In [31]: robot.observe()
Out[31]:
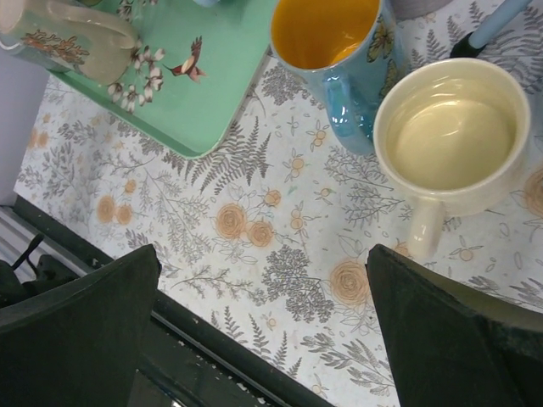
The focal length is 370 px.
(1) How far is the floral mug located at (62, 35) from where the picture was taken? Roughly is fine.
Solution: I'd say 444mm.
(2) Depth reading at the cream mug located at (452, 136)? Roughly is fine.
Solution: It's about 309mm away.
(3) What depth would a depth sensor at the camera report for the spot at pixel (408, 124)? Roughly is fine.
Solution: Around 326mm.
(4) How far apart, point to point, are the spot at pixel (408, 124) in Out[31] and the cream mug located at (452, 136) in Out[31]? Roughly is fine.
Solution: Straight line: 38mm.
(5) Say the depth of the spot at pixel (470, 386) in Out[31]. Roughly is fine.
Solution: Looks like 75mm.
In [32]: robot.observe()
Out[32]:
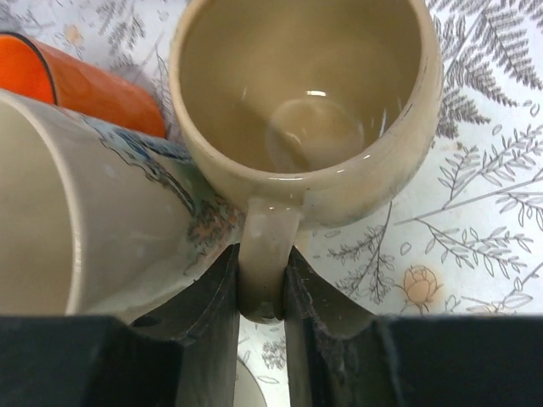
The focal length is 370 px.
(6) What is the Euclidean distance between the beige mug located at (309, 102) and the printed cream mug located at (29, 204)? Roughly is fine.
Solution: About 136mm.
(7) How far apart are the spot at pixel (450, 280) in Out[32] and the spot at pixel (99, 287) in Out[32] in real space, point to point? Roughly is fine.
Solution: They're about 162mm apart.
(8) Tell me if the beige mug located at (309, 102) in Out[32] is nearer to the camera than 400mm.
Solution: yes
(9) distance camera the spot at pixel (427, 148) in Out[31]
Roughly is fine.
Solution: That's 318mm.
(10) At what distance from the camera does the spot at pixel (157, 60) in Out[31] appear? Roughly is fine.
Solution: That's 492mm.
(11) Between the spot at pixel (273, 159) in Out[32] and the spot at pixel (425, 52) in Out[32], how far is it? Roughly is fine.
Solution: 94mm
